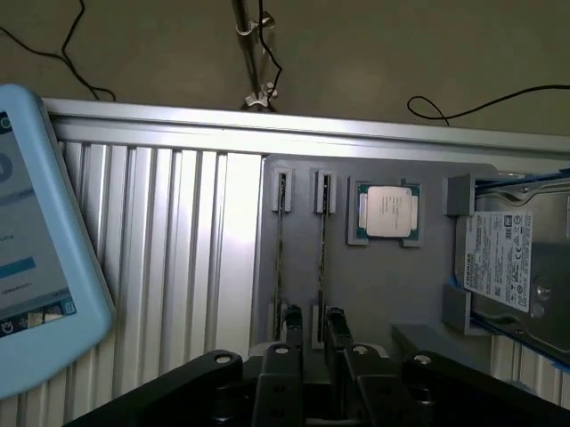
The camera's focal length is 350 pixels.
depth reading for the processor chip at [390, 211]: 291 millimetres
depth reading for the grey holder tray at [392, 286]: 303 millimetres
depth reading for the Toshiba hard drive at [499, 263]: 237 millimetres
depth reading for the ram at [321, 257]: 299 millimetres
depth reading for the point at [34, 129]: 261 millimetres
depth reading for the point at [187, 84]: 1157 millimetres
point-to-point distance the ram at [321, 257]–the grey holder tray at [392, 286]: 67 millimetres
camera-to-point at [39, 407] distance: 302 millimetres
